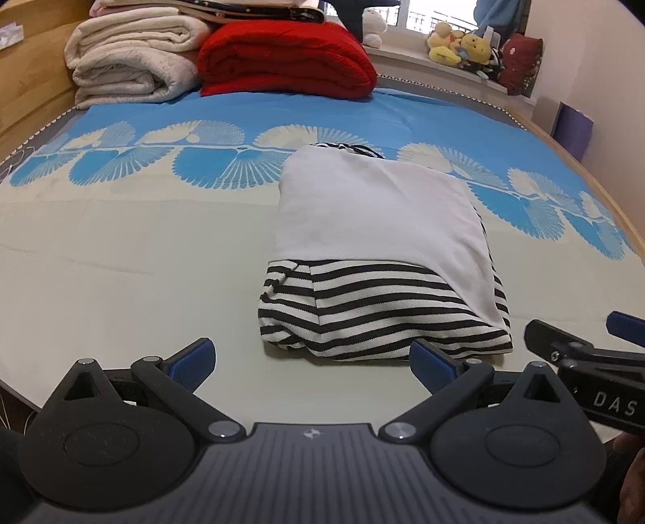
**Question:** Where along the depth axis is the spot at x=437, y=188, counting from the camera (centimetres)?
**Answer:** Roughly 35.5 cm from the viewpoint.

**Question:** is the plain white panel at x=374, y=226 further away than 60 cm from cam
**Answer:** no

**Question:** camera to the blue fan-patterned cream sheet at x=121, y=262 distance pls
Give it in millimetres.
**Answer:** 328 mm, roughly.

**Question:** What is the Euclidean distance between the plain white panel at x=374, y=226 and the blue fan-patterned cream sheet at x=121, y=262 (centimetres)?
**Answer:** Estimated: 31.5 cm.

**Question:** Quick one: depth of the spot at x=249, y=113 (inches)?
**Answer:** Approximately 27.3 in.

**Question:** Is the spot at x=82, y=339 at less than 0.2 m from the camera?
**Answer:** no

